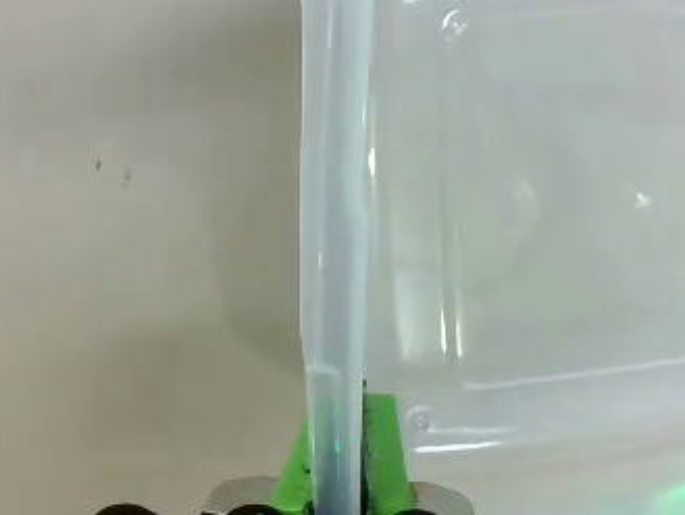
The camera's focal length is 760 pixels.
the spot at (519, 80) distance from viewpoint: 20.6 centimeters
depth reading for the spot at (23, 142): 19.3 centimeters
the spot at (552, 86) depth value: 20.8 centimeters
front-most of the spot at (36, 115), the spot at (556, 455): the spot at (36, 115)
the spot at (132, 126) distance from lens: 19.7 centimeters
